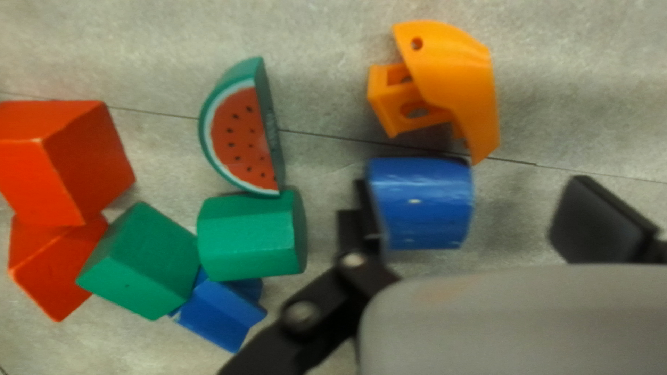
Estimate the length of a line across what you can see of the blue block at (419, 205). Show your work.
Actual span ≈ 3.9 cm
Endpoints: (418, 157), (420, 249)
Span in the image = √((420 - 418)² + (249 - 157)²) = 92 px
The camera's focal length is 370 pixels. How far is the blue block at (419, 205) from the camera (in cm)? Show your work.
Depth = focal length × actual span / span in the image = 370 × 3.9 / 92 = 15.7 cm
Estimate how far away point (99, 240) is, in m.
0.180
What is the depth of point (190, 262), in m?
0.184
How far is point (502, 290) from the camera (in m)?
0.078
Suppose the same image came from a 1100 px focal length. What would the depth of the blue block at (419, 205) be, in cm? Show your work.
Depth = focal length × actual span / span in the image = 1100 × 3.9 / 92 = 46.6 cm
